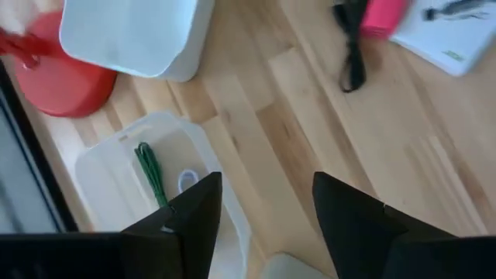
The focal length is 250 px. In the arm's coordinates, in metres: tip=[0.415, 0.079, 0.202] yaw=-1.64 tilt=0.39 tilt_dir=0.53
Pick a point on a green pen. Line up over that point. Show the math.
Green pen: pixel (150, 172)
Spot straight below the gripper: (297, 152)
Error right in the image ≈ -0.194 m
Error up in the image ≈ -0.029 m
Image right, in the arm's axes = (cos(yaw), sin(yaw)) = (cos(-1.64), sin(-1.64)) = (-0.069, -0.998)
Image up, in the arm's axes = (-sin(yaw), cos(yaw)) = (0.998, -0.069)
Move = error right * image right + error up * image up = -0.194 * (-0.069, -0.998) + (-0.029) * (0.998, -0.069) = (-0.016, 0.196) m
Target = tip + move = (0.415, 0.079) + (-0.016, 0.196) = (0.399, 0.275) m
Length of the move = sqrt((-0.016)^2 + 0.196^2) = 0.197 m
Lined up before the move (within 0.02 m)? 0.197 >= 0.02, so no
